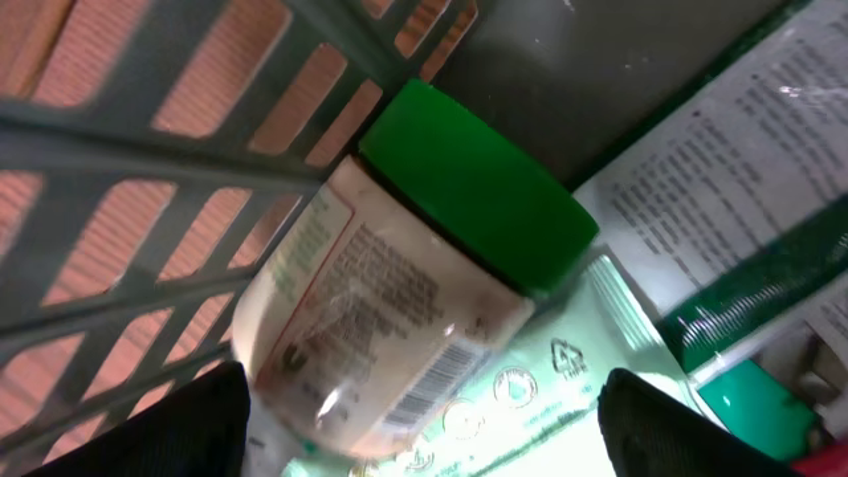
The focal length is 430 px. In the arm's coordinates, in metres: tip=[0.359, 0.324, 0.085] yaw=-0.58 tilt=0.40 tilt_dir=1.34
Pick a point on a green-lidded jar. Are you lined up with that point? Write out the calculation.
Green-lidded jar: pixel (440, 233)
Where the gripper would land: (426, 382)
Gap right in the picture ≈ 0.004 m
Gap up in the picture ≈ 0.035 m
Picture right, in the arm's axes = (cos(yaw), sin(yaw)) = (cos(-0.58), sin(-0.58)) = (0.836, -0.548)
Picture up, in the arm's axes = (-sin(yaw), cos(yaw)) = (0.548, 0.836)
Move = gap right × picture right + gap up × picture up = 0.004 × (0.836, -0.548) + 0.035 × (0.548, 0.836) = (0.023, 0.027) m
Goal = tip + move = (0.359, 0.324) + (0.023, 0.027) = (0.382, 0.351) m
Length of the move = √(0.023² + 0.027²) = 0.035 m
Lined up (within 0.02 m)? 0.035 ≥ 0.02, so no
